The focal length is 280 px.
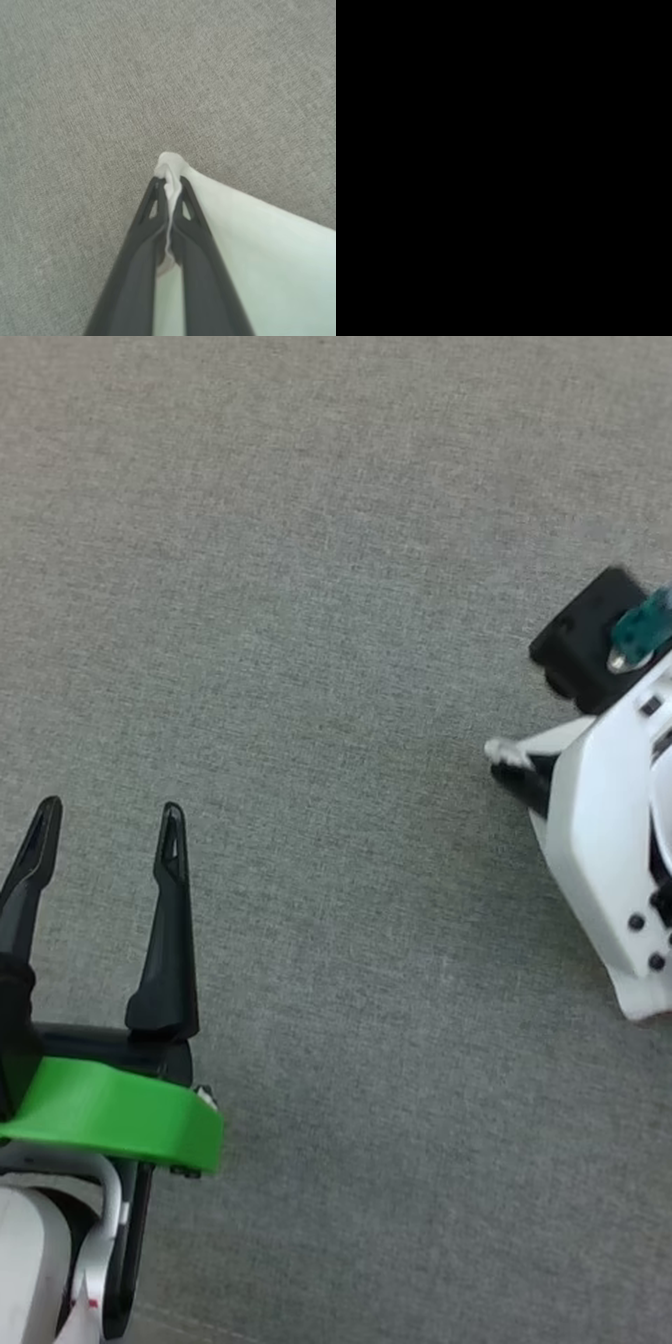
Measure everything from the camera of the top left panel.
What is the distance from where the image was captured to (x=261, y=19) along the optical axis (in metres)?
0.162

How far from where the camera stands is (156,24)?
169mm

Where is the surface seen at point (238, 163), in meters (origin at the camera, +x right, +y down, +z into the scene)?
(0.036, -0.002, 0.144)

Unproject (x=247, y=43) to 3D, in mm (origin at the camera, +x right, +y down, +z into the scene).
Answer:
(46, -72, 159)

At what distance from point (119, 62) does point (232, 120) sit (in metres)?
0.077

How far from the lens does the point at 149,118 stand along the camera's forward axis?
0.155 m

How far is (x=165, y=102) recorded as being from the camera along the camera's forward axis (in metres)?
0.156

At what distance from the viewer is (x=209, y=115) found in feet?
0.496

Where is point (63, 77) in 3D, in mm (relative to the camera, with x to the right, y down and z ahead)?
(-66, -57, 170)

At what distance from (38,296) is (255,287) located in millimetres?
110

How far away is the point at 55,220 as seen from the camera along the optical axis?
15.1cm

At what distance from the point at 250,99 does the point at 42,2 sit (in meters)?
0.159

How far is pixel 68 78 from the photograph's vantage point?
169 mm

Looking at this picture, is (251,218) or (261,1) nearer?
(251,218)

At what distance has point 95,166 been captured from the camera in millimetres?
154

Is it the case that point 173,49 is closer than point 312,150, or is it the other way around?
point 312,150

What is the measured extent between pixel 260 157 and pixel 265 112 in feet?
0.083

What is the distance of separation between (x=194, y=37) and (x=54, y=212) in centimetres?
13.0

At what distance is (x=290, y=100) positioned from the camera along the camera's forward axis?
148mm

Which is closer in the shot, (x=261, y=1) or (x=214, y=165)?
(x=214, y=165)

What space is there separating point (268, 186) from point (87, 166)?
0.318ft
